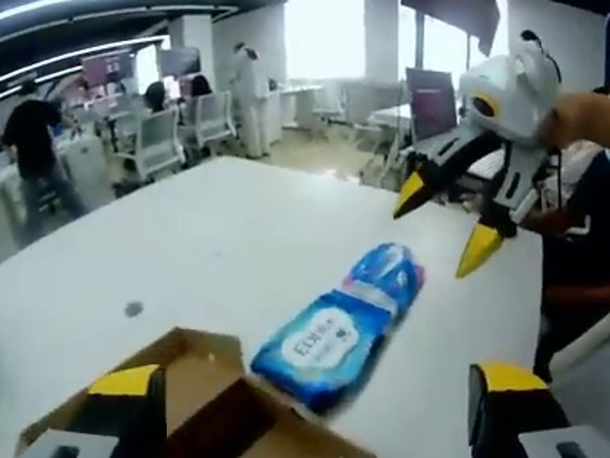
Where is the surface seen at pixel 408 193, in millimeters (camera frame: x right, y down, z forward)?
(101, -35, 289)

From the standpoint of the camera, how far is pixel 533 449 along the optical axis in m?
0.211

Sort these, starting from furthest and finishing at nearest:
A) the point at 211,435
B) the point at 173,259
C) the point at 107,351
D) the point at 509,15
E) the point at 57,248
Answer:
1. the point at 509,15
2. the point at 57,248
3. the point at 173,259
4. the point at 107,351
5. the point at 211,435

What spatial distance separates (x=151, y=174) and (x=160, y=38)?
464.9 centimetres

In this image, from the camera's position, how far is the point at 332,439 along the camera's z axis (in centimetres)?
22.5

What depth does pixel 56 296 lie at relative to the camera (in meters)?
0.498

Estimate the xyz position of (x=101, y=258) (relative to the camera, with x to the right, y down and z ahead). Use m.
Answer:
(-0.489, 0.068, 0.624)

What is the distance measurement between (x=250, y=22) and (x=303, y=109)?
236.7cm

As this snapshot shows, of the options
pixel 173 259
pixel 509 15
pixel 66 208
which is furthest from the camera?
pixel 509 15

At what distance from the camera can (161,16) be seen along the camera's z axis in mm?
4648

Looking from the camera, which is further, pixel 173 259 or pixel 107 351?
pixel 173 259

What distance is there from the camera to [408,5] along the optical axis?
1.843 ft

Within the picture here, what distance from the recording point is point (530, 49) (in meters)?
0.160

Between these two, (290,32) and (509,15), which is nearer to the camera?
(509,15)

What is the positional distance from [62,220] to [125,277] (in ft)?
8.420

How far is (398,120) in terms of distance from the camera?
86.10 inches

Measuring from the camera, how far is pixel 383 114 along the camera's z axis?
2279 mm

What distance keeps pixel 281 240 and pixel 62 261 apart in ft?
1.911

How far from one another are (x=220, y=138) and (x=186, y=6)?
142.79 inches

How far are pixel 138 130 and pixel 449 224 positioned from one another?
232.0cm

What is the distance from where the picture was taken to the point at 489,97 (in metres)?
0.190

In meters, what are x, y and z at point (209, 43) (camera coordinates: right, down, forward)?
(-1.973, -3.777, 5.278)

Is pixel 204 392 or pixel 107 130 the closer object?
pixel 204 392
